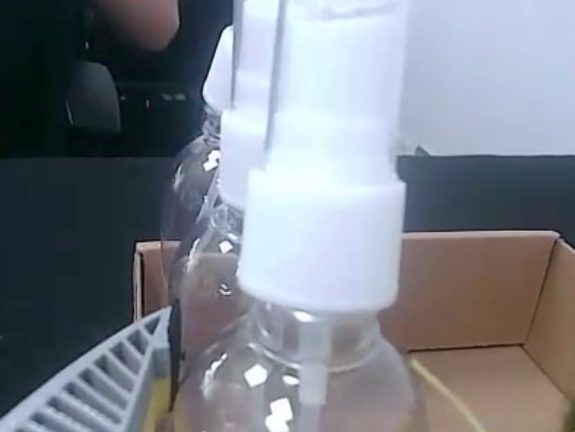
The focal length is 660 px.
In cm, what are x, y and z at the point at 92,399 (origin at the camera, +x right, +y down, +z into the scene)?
(-2.9, 2.7, 9.7)

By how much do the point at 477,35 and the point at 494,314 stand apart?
79.7 centimetres

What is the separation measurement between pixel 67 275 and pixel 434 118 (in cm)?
91.0

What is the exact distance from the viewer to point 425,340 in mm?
263

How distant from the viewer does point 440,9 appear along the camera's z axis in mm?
1074

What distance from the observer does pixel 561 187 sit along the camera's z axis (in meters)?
0.48

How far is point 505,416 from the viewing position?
253 millimetres

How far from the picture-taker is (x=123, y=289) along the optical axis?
11.76 inches

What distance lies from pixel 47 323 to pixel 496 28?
0.82 meters

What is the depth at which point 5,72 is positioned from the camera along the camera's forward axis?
1.700ft

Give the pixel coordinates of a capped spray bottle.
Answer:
[296,426]

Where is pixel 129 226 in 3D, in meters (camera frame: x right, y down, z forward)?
(-0.086, 0.006, 0.356)

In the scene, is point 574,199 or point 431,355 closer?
point 431,355

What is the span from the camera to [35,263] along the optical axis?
12.27 inches

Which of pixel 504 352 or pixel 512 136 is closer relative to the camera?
pixel 504 352

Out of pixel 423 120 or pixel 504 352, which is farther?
pixel 423 120

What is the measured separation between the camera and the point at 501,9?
36.26 inches

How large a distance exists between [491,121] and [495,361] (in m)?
0.74
